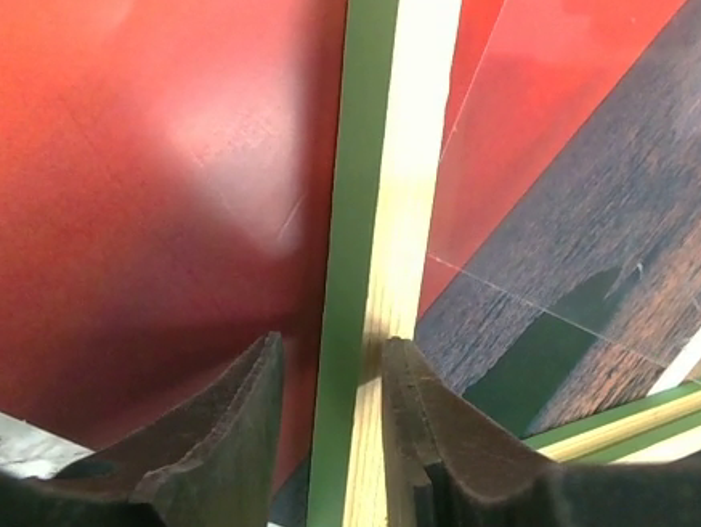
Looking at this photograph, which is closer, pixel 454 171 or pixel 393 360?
pixel 393 360

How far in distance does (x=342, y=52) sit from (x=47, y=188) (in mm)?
69

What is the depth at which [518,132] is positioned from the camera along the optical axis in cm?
17.7

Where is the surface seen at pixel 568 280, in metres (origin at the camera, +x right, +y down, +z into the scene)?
(0.074, 0.006, 0.212)

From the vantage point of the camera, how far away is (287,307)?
0.528 feet

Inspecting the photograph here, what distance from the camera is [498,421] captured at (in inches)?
8.77

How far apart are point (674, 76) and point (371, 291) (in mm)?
131

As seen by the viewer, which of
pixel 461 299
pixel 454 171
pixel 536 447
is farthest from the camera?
pixel 536 447

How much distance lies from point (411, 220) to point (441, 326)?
55mm

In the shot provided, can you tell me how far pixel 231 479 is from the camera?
95 mm

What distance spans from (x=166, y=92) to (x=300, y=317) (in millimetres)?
65

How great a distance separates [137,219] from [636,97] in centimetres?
15.4

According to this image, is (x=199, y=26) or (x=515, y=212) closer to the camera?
(x=199, y=26)

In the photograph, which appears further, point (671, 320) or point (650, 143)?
point (671, 320)

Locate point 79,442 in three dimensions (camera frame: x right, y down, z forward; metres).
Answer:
(-0.064, 0.042, 0.148)

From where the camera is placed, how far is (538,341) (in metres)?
0.216

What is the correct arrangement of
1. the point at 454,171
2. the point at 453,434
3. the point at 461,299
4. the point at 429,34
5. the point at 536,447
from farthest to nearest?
the point at 536,447 → the point at 461,299 → the point at 454,171 → the point at 429,34 → the point at 453,434

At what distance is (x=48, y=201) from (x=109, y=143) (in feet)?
0.054

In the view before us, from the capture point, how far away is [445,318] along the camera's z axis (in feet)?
0.624

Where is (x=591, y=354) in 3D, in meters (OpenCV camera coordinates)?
(0.091, 0.034, 0.235)

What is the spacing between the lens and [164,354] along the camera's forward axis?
149mm

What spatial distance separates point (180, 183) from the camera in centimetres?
13.6

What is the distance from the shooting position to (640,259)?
0.228m
